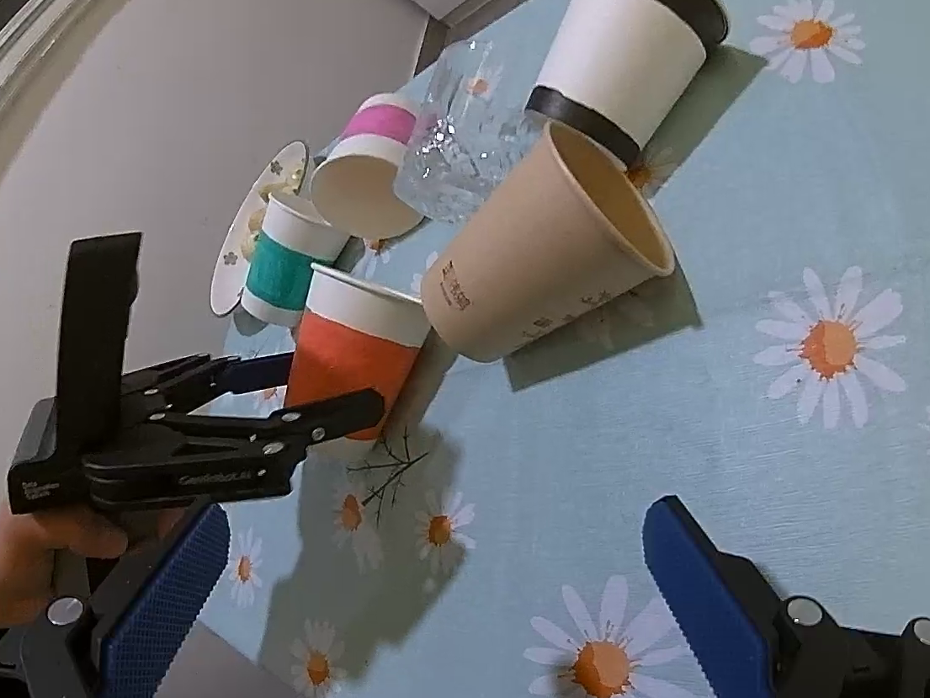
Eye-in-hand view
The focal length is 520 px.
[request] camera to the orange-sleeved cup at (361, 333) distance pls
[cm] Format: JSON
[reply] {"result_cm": 24.4}
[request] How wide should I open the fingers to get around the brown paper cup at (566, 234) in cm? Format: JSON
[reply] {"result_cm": 5.6}
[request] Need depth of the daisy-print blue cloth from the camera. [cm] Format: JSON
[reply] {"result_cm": 11.8}
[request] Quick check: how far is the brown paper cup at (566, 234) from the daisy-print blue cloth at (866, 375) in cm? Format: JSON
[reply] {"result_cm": 10.9}
